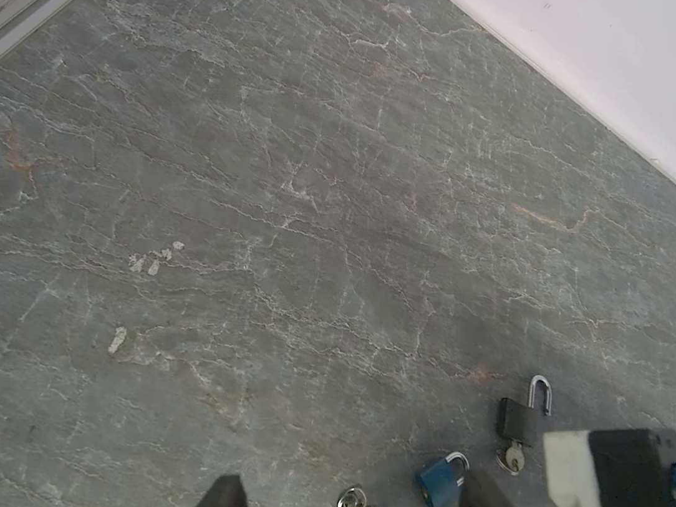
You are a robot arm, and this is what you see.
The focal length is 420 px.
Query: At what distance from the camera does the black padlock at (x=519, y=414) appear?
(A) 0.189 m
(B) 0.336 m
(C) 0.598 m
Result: B
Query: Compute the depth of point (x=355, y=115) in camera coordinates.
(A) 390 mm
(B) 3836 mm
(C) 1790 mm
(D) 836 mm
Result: A
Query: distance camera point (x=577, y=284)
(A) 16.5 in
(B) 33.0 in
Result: A
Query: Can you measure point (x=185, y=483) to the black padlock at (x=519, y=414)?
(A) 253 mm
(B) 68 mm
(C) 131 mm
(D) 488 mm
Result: A
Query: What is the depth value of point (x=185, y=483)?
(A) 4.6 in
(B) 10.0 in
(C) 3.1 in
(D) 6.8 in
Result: B
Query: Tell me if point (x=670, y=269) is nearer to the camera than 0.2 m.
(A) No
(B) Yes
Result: A
